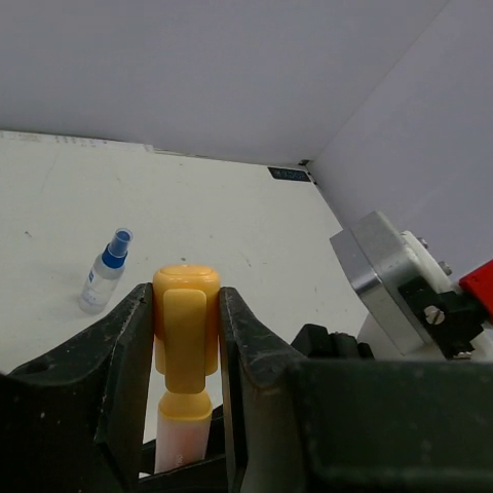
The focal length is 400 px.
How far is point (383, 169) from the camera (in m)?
0.792
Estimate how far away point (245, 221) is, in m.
0.685
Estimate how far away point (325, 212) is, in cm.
81.4
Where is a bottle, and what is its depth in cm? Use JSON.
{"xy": [108, 269], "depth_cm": 40.2}
